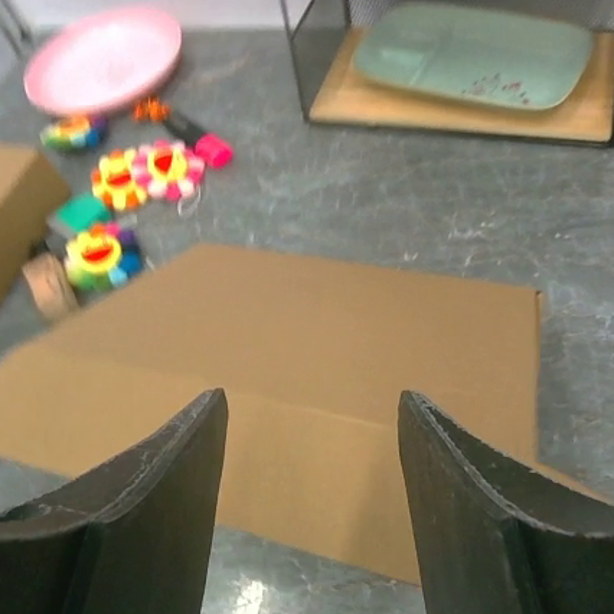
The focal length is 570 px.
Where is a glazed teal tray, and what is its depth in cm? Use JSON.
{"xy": [460, 54], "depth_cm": 56.7}
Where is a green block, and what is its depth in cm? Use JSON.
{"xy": [82, 209], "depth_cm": 54.7}
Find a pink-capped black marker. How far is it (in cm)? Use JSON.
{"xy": [208, 144], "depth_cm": 57.3}
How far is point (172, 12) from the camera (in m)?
0.743
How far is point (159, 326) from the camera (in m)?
0.323
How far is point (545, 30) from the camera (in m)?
0.544
